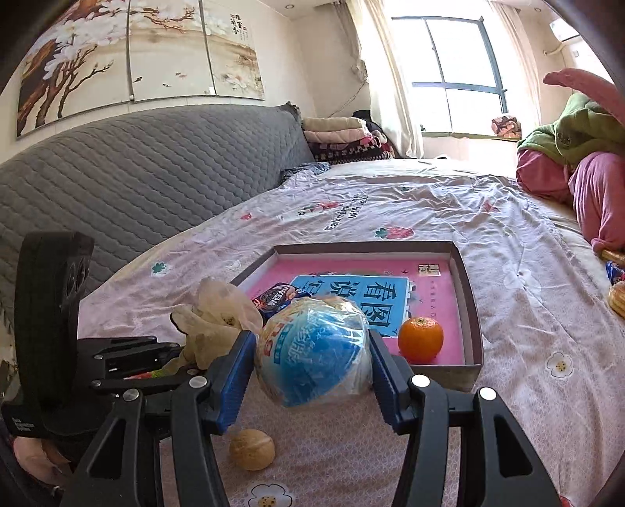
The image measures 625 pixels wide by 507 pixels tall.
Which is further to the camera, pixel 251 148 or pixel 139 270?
pixel 251 148

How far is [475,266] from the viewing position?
28.6 cm

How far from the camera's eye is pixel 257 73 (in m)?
1.423

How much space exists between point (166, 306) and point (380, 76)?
277.7cm

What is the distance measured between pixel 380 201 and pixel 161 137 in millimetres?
851

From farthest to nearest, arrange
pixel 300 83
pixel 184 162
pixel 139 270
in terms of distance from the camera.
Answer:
pixel 300 83 → pixel 184 162 → pixel 139 270

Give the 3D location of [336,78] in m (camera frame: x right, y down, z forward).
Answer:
(0.303, -2.241, 2.082)

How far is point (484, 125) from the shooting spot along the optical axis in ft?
5.850

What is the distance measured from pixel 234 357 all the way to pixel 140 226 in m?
0.806

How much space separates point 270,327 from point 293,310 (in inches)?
0.46

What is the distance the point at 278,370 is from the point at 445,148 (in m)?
2.938

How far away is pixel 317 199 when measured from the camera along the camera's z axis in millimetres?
730

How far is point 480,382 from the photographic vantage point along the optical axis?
14.5 cm

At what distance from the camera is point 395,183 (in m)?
0.755

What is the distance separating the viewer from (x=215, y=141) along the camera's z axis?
37.25 inches

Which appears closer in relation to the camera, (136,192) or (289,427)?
(289,427)

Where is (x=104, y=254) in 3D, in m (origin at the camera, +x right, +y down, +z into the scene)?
(-0.631, -0.056, 0.535)

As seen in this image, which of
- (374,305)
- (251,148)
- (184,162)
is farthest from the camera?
(251,148)

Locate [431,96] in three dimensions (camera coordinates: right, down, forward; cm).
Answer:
(162.8, -238.5, 226.7)

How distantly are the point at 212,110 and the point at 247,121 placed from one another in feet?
0.832

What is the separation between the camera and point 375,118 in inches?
83.27

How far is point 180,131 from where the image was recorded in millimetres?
774

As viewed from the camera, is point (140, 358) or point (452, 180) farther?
point (452, 180)
